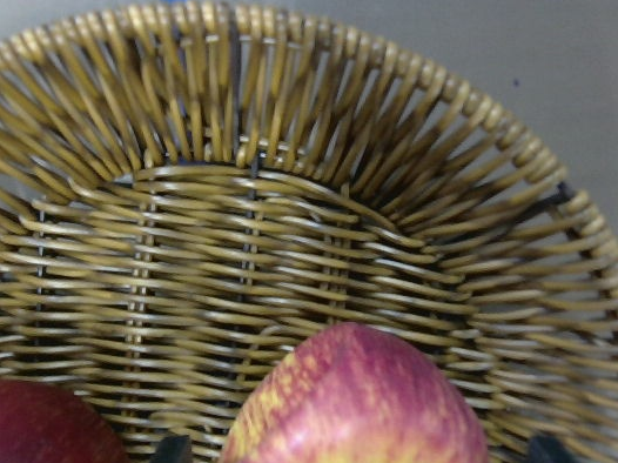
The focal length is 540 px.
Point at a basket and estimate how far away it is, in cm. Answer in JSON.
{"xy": [170, 189], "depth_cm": 16.3}
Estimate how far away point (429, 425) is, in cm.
11.9
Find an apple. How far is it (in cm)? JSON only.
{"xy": [355, 449], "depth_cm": 11.6}
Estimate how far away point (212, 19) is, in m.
0.124
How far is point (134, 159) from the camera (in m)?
0.158
